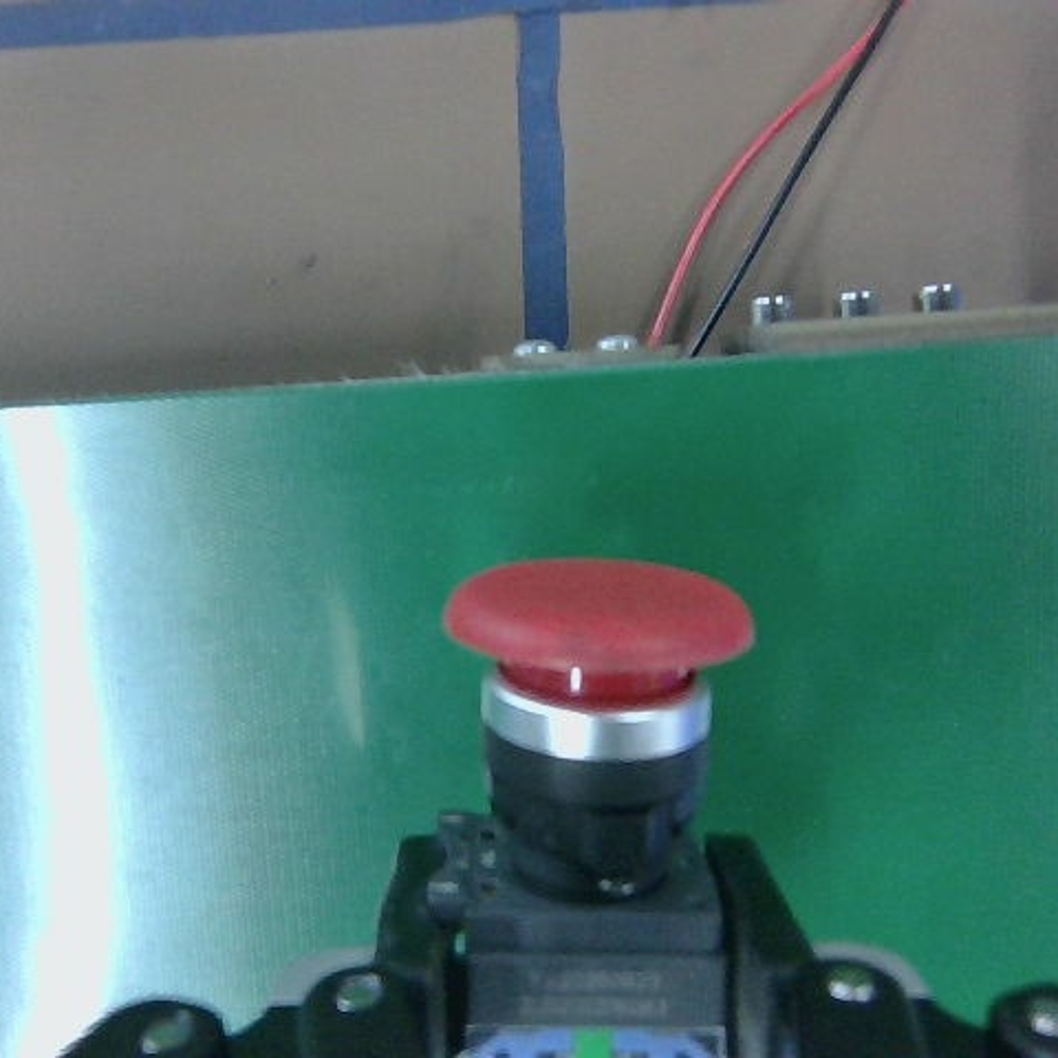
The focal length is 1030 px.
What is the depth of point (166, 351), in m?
0.25
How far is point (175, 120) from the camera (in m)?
0.24
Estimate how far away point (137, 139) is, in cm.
24.1
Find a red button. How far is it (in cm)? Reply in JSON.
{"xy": [580, 629], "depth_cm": 13.5}
